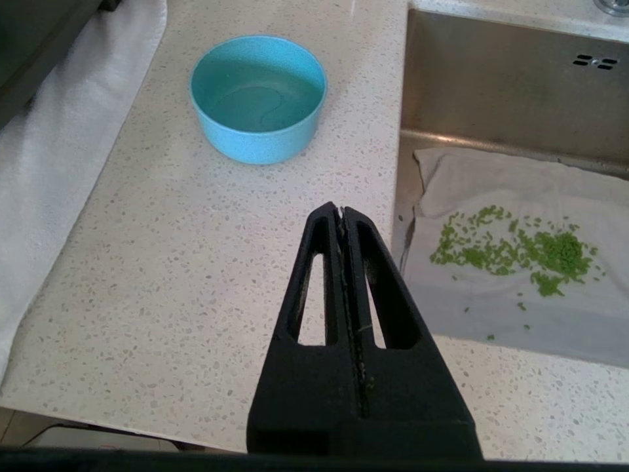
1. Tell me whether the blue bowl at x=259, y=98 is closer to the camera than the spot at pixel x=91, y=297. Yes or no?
No
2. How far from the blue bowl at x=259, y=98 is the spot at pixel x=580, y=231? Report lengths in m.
~0.506 m
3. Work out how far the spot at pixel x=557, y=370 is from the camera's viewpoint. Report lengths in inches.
~11.9 in
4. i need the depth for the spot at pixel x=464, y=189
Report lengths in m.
~0.636 m
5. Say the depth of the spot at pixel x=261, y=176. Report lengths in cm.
~36.9 cm
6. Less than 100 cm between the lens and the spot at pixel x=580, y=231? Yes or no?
Yes
